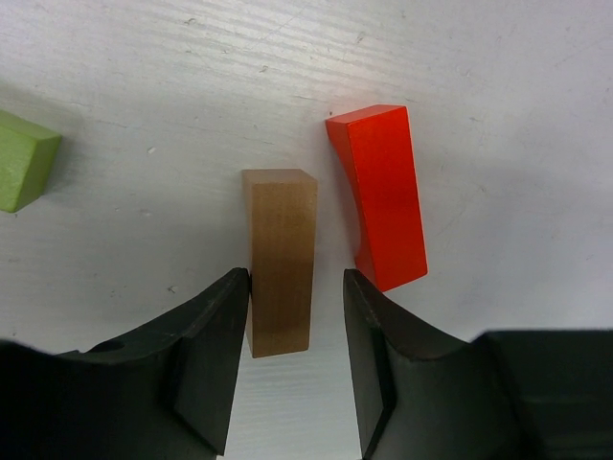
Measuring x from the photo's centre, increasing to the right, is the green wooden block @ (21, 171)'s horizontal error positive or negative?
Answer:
negative
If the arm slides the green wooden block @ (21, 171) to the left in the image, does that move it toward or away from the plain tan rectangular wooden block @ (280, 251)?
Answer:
away from
